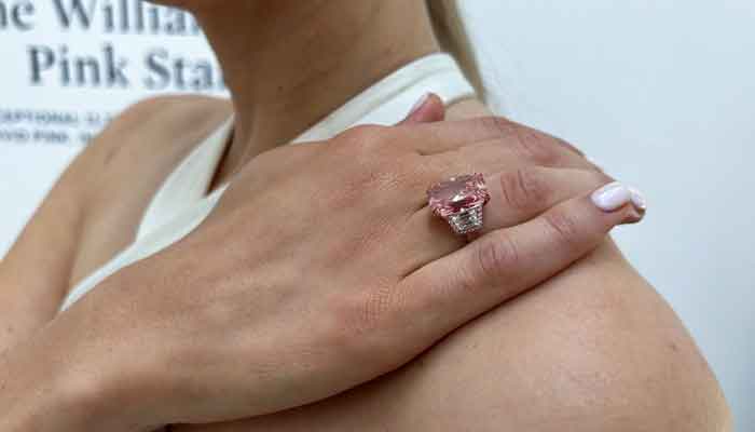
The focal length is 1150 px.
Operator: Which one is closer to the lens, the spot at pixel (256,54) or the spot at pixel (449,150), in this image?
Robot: The spot at pixel (449,150)
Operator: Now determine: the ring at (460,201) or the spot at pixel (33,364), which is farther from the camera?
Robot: The spot at pixel (33,364)
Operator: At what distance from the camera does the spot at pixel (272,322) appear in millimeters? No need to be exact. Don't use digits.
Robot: Three hundred thirty millimetres
